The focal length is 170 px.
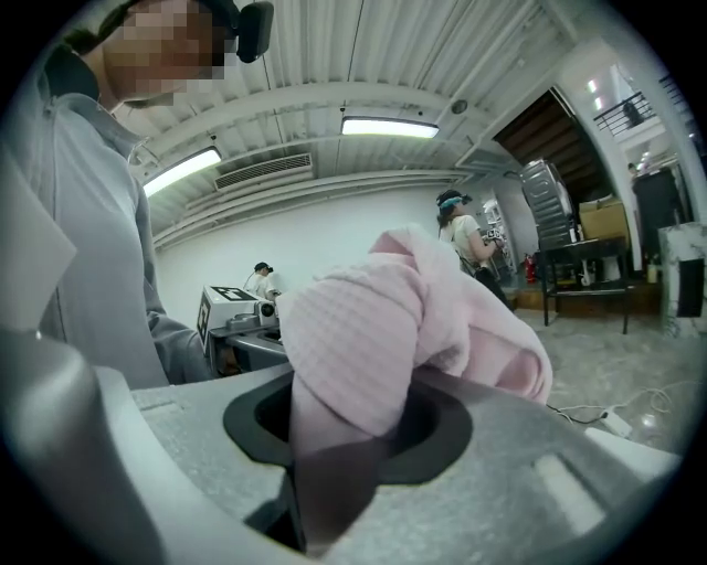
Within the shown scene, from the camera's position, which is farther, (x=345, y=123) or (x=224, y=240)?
(x=224, y=240)

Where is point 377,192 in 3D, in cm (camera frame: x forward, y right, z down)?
(273.0, 47.9, -151.1)

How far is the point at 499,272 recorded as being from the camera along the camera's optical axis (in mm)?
2686

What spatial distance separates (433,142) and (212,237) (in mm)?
3972

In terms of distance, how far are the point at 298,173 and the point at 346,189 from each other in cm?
84.0

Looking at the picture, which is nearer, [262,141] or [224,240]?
[262,141]

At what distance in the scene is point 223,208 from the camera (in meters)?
1.903

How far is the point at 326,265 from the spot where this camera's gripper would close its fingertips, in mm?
2446

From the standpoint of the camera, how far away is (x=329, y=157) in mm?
2113

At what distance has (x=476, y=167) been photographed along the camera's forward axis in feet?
7.927

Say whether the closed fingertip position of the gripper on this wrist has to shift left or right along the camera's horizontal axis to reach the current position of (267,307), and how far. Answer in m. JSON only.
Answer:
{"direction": "left", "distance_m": 0.100}

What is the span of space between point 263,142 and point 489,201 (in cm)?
460.8

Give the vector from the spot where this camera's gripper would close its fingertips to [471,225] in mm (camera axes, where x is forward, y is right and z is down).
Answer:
(849, 823, -409)

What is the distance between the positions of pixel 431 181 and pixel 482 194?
1.651 m

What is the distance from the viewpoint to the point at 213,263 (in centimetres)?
229.0

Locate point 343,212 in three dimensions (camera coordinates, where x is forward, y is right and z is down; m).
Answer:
(2.617, -0.113, -1.077)

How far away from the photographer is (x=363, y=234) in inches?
103.52

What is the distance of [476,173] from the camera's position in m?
2.758

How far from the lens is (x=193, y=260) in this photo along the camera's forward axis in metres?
2.237

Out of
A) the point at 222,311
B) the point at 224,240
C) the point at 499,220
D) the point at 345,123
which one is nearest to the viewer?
the point at 222,311

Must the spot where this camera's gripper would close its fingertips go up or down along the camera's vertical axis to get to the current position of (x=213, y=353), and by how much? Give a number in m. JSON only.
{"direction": "down", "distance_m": 0.028}

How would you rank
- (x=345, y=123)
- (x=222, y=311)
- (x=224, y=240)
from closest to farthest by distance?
(x=222, y=311), (x=345, y=123), (x=224, y=240)

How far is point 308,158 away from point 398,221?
67.57 inches

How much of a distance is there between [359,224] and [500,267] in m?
2.978

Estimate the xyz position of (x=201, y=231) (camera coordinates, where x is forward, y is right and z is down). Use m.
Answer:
(2.215, -2.496, -0.796)

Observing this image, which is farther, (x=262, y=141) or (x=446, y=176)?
(x=446, y=176)

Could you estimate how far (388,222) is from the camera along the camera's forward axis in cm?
270.4
